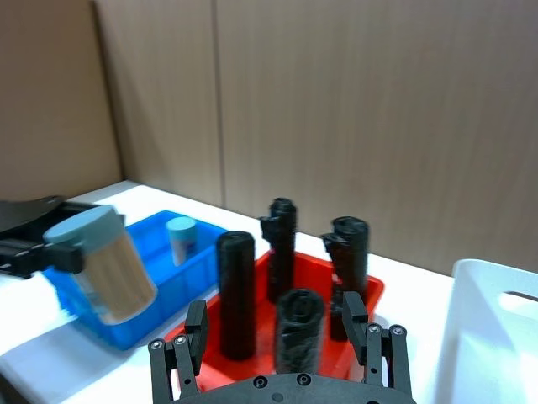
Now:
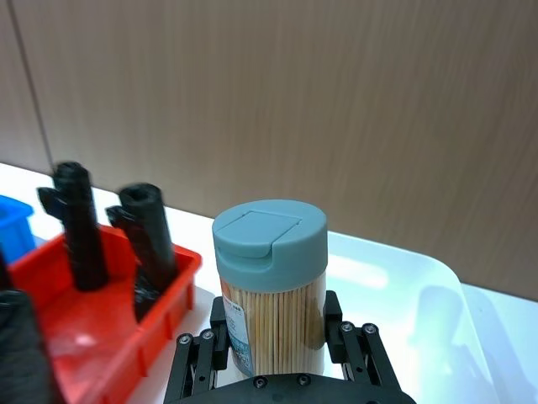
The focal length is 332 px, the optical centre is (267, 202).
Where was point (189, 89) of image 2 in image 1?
[358, 137]
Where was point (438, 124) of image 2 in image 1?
out of view
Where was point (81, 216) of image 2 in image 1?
[285, 242]
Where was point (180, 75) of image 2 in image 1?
[351, 125]
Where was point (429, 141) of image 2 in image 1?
out of view
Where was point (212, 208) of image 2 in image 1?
hidden
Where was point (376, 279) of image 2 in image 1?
out of view
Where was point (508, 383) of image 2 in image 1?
out of view
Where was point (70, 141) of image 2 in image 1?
[243, 178]
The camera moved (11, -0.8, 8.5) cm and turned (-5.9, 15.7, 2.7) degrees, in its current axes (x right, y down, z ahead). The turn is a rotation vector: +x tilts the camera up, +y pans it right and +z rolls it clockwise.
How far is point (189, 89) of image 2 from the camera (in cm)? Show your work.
Same point in image 1: (358, 137)
Lens distortion: small
Without the rotation = (358, 137) rotated by (5.9, -15.7, -2.7) degrees = (262, 101)
Shift in x = 262 - 189 = 73 px
Pixels from centre = 262 - 267 = -5 px
Depth = (focal length * move right - pixels from centre * move ahead) / shift = (332 * 11 - (-5) * 8.5) / 73 = (3652 - (-42.5)) / 73 = 3694.5 / 73 = 50.6 cm
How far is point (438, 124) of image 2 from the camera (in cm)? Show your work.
Same point in image 1: out of view, so can't triangulate
Estimated depth: about 42.4 cm
